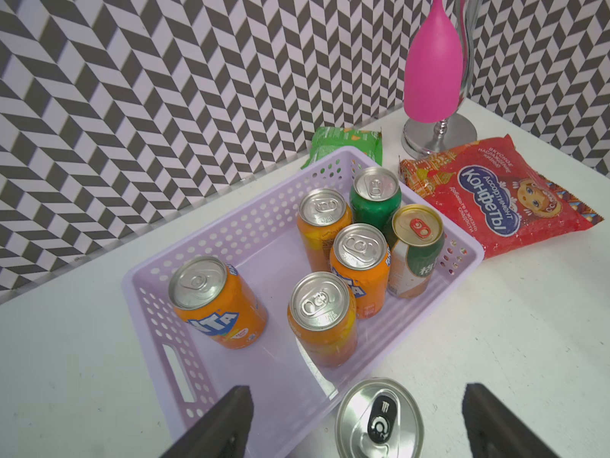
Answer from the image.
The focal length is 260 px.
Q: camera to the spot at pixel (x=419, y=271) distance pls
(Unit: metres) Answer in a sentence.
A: The spot at pixel (x=419, y=271) is at a depth of 0.275 m.
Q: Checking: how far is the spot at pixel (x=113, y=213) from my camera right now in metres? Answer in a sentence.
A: The spot at pixel (x=113, y=213) is at a depth of 0.462 m.
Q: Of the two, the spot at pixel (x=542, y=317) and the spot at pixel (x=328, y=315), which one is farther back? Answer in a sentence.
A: Comparing the spot at pixel (x=328, y=315) and the spot at pixel (x=542, y=317), the more distant object is the spot at pixel (x=542, y=317).
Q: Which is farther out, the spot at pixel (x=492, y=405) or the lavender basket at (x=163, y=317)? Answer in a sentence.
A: Seen from the camera, of the spot at pixel (x=492, y=405) and the lavender basket at (x=163, y=317) the further one is the lavender basket at (x=163, y=317).
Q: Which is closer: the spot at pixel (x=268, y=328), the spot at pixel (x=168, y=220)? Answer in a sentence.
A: In the comparison between the spot at pixel (x=268, y=328) and the spot at pixel (x=168, y=220), the closer to the camera is the spot at pixel (x=268, y=328).
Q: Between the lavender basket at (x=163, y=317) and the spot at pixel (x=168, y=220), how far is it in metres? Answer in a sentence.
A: In the real scene, the spot at pixel (x=168, y=220) and the lavender basket at (x=163, y=317) are separated by 0.233 m, point to point.
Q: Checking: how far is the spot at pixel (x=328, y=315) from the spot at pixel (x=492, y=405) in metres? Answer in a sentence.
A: distance from the spot at pixel (x=328, y=315) to the spot at pixel (x=492, y=405) is roughly 0.162 m
